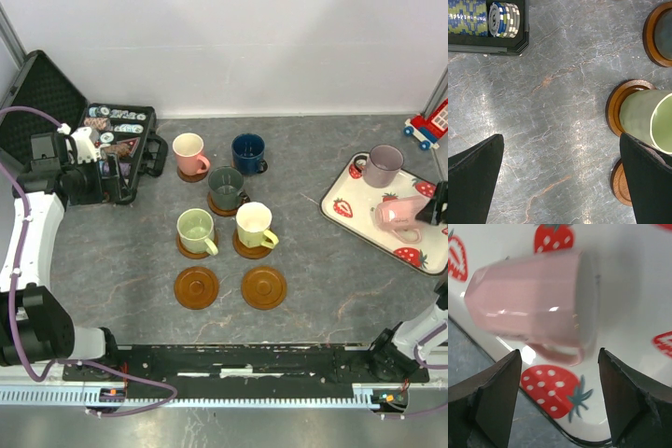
Relative to my fingers, the pale pink cup @ (532,307) is on my left.
The forward offset of the pale pink cup @ (532,307) from the gripper's fingertips along the tool axis is 3.2 cm.
